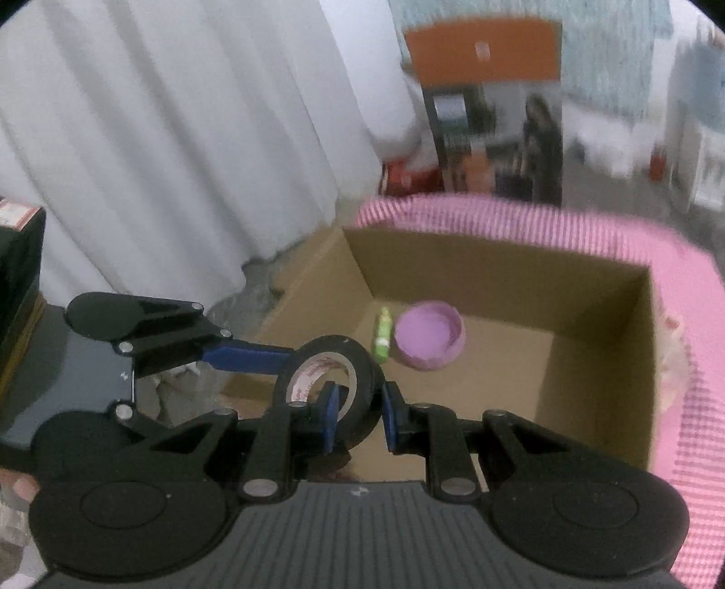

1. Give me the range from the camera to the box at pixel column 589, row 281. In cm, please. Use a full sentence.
From the lens, the box at pixel column 589, row 281 is about 23.0 cm away.
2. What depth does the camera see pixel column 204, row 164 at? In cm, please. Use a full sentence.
The distance from the camera to pixel column 204, row 164 is 98.6 cm.
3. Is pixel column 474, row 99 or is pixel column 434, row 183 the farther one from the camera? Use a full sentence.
Of pixel column 474, row 99 and pixel column 434, row 183, the more remote from the camera is pixel column 434, row 183.
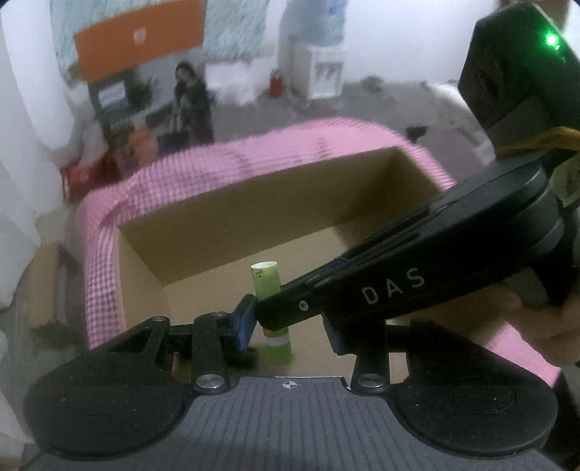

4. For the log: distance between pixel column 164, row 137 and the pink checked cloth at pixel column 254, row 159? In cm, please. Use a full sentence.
Pixel column 164, row 137 and the pink checked cloth at pixel column 254, row 159 are 73.0 cm apart.
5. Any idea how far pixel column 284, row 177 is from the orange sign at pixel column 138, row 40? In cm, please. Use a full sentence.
Between pixel column 284, row 177 and the orange sign at pixel column 138, row 40, the distance is 80.1 cm.
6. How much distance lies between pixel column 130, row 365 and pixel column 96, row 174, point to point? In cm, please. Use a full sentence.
As the crow flies, pixel column 130, row 365 to pixel column 96, row 174 is 118.7 cm.
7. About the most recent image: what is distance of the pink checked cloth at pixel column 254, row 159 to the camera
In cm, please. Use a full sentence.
The pink checked cloth at pixel column 254, row 159 has a depth from the camera of 39.5 cm.
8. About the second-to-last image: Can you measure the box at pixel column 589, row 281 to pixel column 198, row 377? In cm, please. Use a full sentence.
distance from the box at pixel column 589, row 281 to pixel column 198, row 377 is roughly 112.9 cm
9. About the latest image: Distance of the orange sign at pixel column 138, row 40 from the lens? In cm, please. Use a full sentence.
From where the picture was taken, the orange sign at pixel column 138, row 40 is about 57.5 cm away.
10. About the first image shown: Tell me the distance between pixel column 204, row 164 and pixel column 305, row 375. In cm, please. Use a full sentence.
The distance separating pixel column 204, row 164 and pixel column 305, row 375 is roughly 110.3 cm.
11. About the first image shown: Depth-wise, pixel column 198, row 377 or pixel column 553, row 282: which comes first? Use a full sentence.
Out of pixel column 198, row 377 and pixel column 553, row 282, closest to the camera is pixel column 553, row 282.
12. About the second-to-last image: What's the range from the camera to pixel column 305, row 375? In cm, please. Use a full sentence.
Pixel column 305, row 375 lies at roughly 16.5 cm from the camera.
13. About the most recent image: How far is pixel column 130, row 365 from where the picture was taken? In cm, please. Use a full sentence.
The photo places pixel column 130, row 365 at a depth of 6.1 cm.
